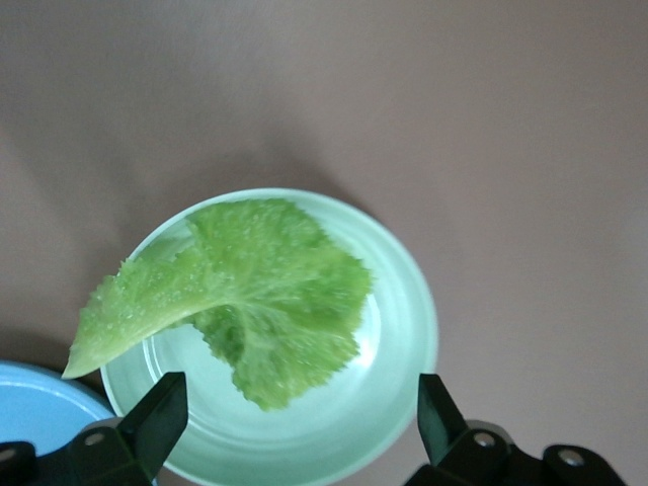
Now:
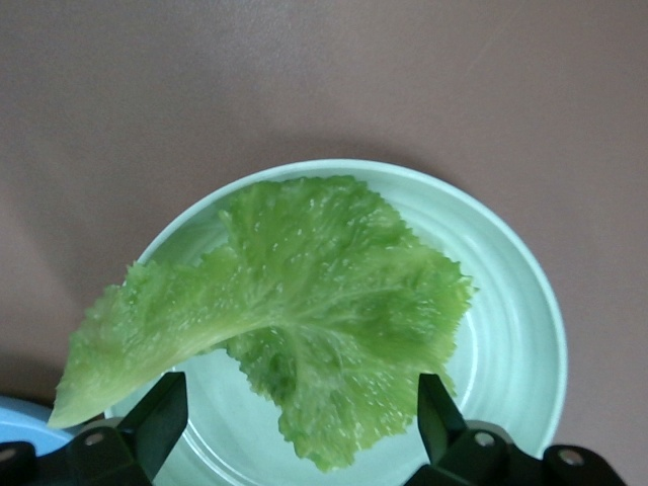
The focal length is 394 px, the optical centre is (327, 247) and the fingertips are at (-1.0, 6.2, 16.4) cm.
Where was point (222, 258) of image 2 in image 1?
[190, 256]
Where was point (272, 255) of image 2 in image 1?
[227, 254]
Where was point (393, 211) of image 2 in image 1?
[314, 222]
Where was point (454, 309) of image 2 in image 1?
[359, 293]
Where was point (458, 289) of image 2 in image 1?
[361, 278]
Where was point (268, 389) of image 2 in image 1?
[225, 354]
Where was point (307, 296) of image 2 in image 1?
[252, 283]
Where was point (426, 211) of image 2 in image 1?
[339, 223]
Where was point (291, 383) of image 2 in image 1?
[241, 348]
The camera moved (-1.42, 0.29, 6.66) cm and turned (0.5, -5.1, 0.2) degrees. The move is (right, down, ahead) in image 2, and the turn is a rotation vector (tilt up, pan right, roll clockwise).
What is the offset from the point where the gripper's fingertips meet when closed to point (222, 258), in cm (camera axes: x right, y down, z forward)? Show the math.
Match in image 1: (190, 256)
Lens distortion: small
Without the rotation = (190, 256) rotated by (-0.5, 5.1, -0.2) degrees = (228, 260)
Disparity in x = 228 - 222 = 6 px, too small to triangulate
Estimated depth ≈ 14.8 cm
Right of the camera = (x - centre x) · depth / focal length = (222 - 327) · 14.8 / 394 = -3.9 cm
Down from the camera = (y - centre y) · depth / focal length = (258 - 247) · 14.8 / 394 = 0.4 cm
From the fingertips = (right, down, depth) - fingertips = (-3.9, 0.4, 14.8) - (-1.0, 6.2, 16.4) = (-2.9, -5.8, -1.6) cm
Between the fingers? no
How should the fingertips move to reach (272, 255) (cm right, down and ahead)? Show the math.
Match in image 1: (227, 254)
Lens distortion: small
Without the rotation = (227, 254) rotated by (-0.5, 5.1, -0.2) degrees = (264, 258)
Disparity in x = 264 - 272 = -8 px, too small to triangulate
Estimated depth ≈ 15.0 cm
Right of the camera = (x - centre x) · depth / focal length = (272 - 327) · 15.0 / 394 = -2.1 cm
Down from the camera = (y - centre y) · depth / focal length = (255 - 247) · 15.0 / 394 = 0.3 cm
From the fingertips = (right, down, depth) - fingertips = (-2.1, 0.3, 15.0) - (-1.0, 6.2, 16.4) = (-1.1, -5.9, -1.4) cm
Between the fingers? no
